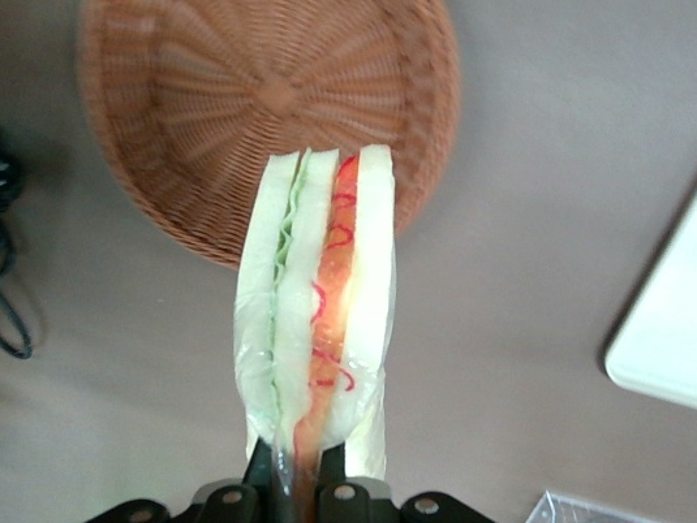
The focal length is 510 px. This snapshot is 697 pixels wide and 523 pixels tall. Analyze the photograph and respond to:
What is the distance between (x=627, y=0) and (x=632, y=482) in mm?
517

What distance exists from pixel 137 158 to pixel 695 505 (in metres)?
0.725

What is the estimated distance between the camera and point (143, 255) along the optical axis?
0.521 metres

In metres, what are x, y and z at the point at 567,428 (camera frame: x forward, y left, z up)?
(0.554, -0.249, -0.190)

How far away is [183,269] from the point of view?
20.62 inches

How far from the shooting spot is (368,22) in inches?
15.98

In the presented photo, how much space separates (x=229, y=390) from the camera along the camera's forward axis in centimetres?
57.7

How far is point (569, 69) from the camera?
41.6 cm

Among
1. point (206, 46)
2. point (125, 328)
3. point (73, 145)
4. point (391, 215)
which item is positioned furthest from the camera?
point (125, 328)

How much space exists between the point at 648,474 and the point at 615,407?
0.365 feet

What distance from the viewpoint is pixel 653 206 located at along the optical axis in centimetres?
45.1

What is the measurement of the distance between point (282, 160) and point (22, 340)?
53.2cm

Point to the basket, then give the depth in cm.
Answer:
(269, 90), 43.5 cm

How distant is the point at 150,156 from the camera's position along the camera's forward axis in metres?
0.451

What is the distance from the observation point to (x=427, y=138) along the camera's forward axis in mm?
402

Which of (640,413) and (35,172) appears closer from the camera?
(35,172)

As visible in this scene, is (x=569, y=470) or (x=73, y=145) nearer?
(x=73, y=145)

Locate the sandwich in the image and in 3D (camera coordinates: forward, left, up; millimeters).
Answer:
(315,327), at (138, 9, -18)

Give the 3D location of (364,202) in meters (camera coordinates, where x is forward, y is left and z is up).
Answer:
(0.161, -0.005, 0.019)
